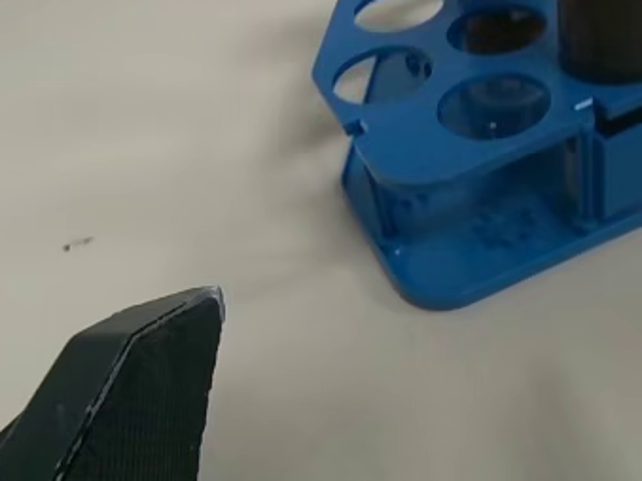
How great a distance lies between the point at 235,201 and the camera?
0.784 feet

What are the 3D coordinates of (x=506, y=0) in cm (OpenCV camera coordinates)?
(5.2, -6.7, 20.6)

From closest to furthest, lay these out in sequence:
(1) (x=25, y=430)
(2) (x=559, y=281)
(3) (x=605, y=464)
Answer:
(1) (x=25, y=430), (3) (x=605, y=464), (2) (x=559, y=281)

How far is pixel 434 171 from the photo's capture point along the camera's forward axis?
160 mm

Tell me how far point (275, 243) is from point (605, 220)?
93 millimetres

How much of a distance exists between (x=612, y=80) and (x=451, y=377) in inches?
3.09

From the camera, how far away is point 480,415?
0.16m

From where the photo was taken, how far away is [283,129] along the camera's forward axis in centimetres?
26.0

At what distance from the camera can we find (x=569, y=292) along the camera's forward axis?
0.595 feet

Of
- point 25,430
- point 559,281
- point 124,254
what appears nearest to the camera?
point 25,430

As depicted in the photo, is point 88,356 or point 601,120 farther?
point 601,120

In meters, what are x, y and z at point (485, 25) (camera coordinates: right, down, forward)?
(0.046, -0.061, 0.207)

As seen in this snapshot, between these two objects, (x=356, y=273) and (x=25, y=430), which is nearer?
(x=25, y=430)

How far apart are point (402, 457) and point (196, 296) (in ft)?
0.26

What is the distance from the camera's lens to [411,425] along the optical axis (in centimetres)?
16.3

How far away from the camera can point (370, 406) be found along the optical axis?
17.0cm

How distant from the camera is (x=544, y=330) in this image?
175 mm

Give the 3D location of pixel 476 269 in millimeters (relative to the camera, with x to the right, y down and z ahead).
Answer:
(39, 7, 186)

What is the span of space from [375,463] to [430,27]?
0.387ft

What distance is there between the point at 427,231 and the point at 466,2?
68 mm

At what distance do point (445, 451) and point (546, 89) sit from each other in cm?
8.6

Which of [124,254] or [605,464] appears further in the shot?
[124,254]

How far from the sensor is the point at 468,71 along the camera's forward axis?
18.5cm
